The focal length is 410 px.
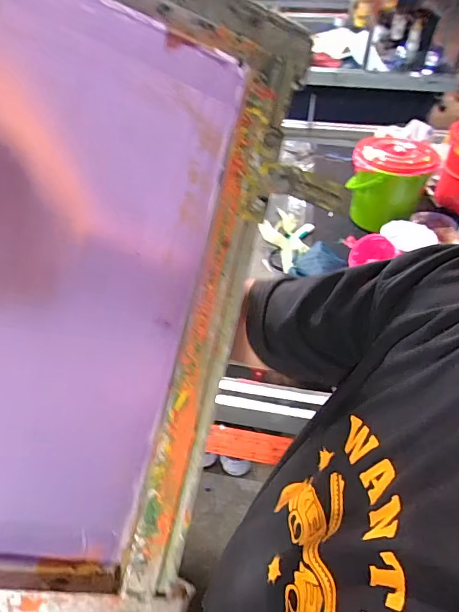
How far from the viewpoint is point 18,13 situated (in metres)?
0.32

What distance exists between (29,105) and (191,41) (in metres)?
0.15

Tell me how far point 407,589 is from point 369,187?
1.03 meters

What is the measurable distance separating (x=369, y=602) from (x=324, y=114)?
2349 mm

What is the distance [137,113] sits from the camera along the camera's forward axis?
13.65 inches

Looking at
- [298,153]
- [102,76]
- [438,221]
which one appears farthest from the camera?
[298,153]

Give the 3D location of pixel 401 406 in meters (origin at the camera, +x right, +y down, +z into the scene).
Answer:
(0.118, 0.069, 0.279)

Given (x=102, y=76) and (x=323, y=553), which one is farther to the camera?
(x=102, y=76)

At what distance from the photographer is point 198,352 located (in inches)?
12.97

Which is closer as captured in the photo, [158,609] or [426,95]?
[158,609]

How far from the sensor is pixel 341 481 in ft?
0.98

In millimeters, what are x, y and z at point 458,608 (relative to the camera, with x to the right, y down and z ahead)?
(103, 136, 182)

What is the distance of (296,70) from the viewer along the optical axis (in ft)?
1.21

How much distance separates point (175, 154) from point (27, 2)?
0.16 meters

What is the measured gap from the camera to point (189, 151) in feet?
1.18

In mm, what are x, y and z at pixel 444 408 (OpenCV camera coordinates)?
(129, 62, 244)

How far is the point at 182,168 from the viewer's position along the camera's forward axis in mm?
359

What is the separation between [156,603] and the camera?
1.015 ft

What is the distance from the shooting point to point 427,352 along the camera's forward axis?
0.28m

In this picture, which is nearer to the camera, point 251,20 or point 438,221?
point 251,20

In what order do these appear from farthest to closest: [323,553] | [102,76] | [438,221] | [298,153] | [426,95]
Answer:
[426,95] → [298,153] → [438,221] → [102,76] → [323,553]

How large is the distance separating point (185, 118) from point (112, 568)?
38.0 centimetres

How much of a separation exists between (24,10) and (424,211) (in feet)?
3.91
